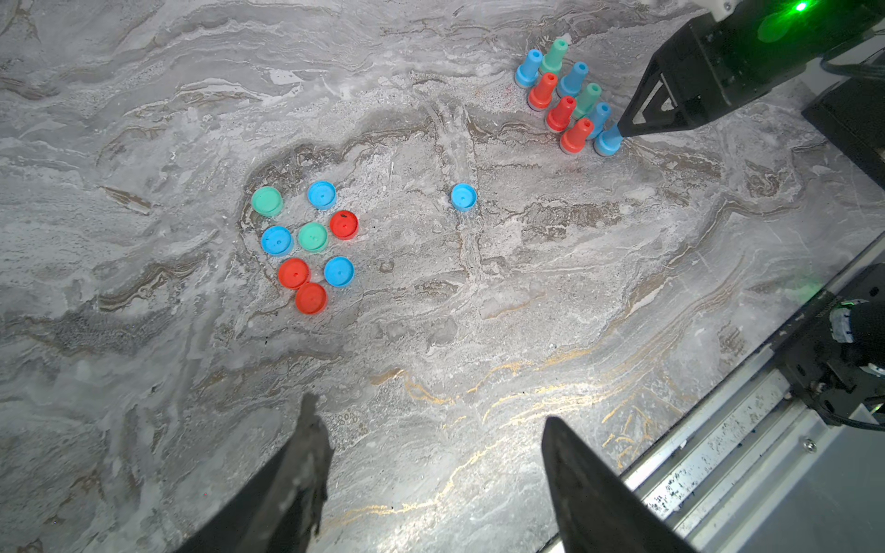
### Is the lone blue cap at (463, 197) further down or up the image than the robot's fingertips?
up

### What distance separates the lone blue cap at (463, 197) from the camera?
32.2 cm

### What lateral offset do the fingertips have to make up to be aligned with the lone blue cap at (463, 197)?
2.9 cm to the right

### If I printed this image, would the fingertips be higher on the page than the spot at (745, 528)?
yes

